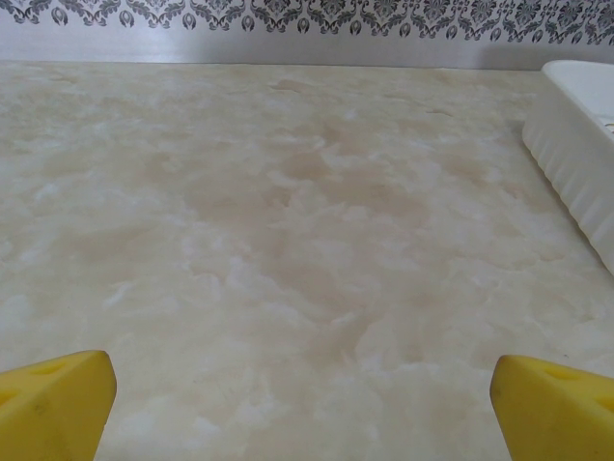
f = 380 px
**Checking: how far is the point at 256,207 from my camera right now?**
25.3 cm

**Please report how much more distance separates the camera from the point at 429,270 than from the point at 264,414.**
7.0 cm

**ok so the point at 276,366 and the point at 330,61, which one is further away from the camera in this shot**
The point at 330,61

